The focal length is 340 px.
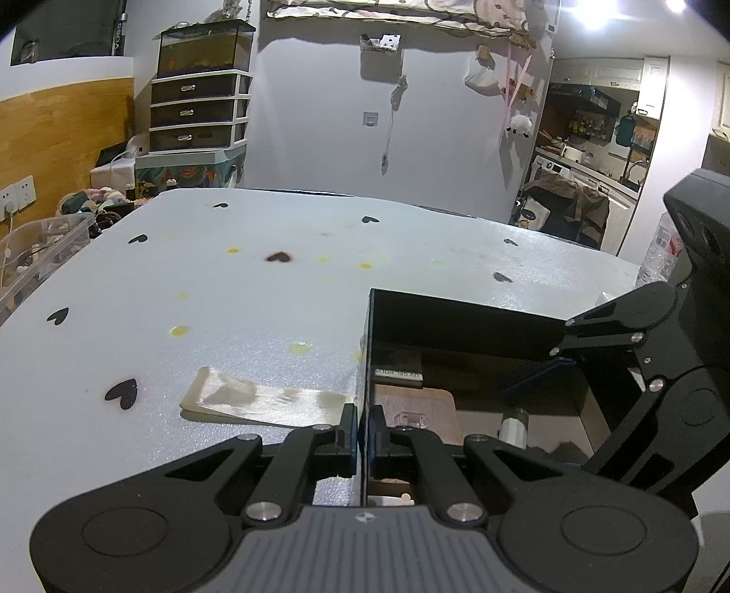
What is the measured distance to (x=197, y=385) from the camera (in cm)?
21.3

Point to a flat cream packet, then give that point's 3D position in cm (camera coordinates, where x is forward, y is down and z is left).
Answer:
(265, 402), at (22.0, 4.7, 6.6)

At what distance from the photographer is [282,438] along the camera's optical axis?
0.661 ft

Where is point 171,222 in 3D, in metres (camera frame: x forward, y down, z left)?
(0.441, -0.169, 0.293)

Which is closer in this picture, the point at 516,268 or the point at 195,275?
the point at 195,275

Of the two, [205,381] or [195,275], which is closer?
[205,381]

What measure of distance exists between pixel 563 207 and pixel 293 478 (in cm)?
150.5

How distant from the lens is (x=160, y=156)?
0.873 meters

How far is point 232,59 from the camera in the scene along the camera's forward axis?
2.551ft

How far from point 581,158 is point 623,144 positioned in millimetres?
465

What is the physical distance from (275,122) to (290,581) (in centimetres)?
139.3

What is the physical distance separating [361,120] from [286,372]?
1194mm

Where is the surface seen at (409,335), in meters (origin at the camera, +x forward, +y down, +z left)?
(0.243, 0.002, -0.033)

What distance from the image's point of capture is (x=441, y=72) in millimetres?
967

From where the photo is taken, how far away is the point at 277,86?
3.294 ft

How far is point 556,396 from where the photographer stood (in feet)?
0.854

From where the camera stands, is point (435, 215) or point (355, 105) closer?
point (435, 215)

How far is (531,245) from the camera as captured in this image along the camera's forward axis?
1.865 ft

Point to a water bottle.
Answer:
(657, 256)
